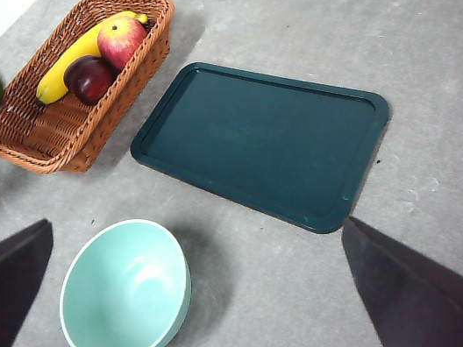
**Question:** What's the horizontal offset of the teal bowl near [125, 286] from the tool tip in this view?
**Answer:** left: 7.1 centimeters

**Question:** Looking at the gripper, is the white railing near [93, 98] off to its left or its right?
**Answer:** not found

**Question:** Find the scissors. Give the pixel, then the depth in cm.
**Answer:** scissors not visible

